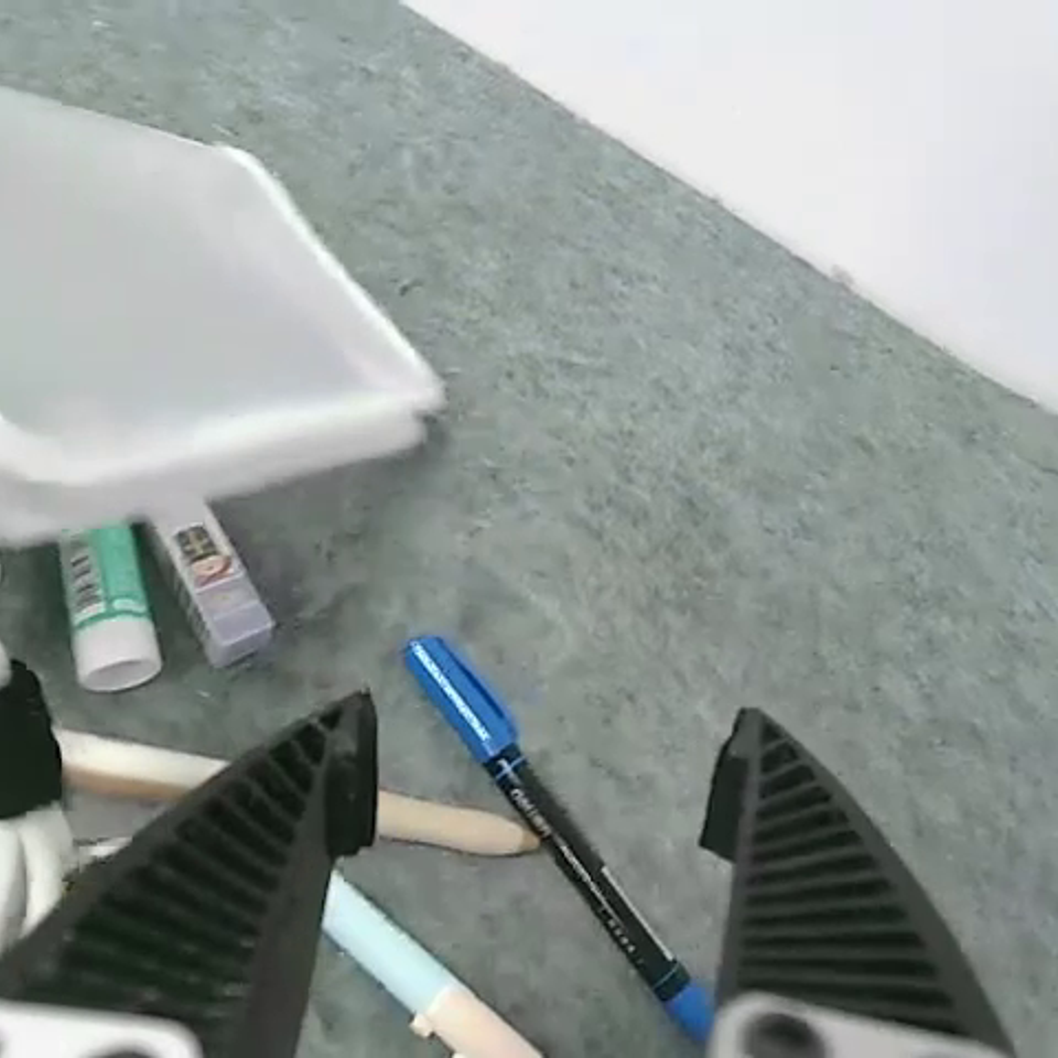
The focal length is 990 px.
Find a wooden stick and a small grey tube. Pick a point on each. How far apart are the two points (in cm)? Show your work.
Wooden stick: pixel (446, 823), depth: about 26.1 cm
Small grey tube: pixel (212, 583), depth: about 27.1 cm
Difference across the image: about 9.0 cm
Depth difference = 27.1 - 26.1 = 1.0 cm
Total distance = sqrt(difference across the image^2 + depth difference^2) = sqrt(9.0^2 + 1.0^2) = 9.1 cm
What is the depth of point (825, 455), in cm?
39.2
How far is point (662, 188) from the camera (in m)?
0.460
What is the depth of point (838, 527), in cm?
37.1
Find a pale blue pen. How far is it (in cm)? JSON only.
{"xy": [404, 984], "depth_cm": 23.7}
